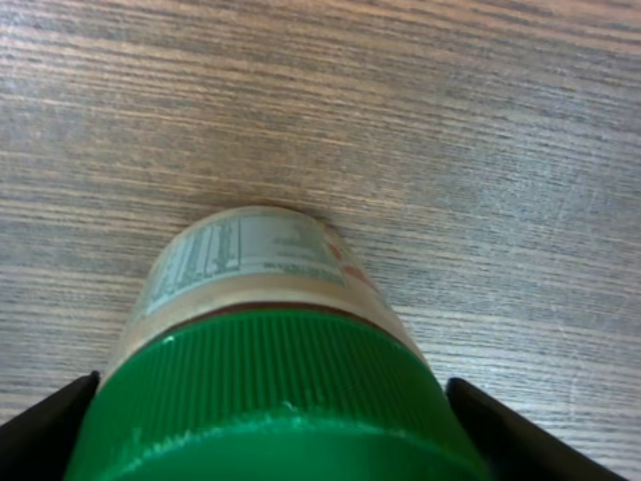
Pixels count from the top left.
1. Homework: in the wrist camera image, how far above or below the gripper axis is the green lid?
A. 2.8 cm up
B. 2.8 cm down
A. 2.8 cm up
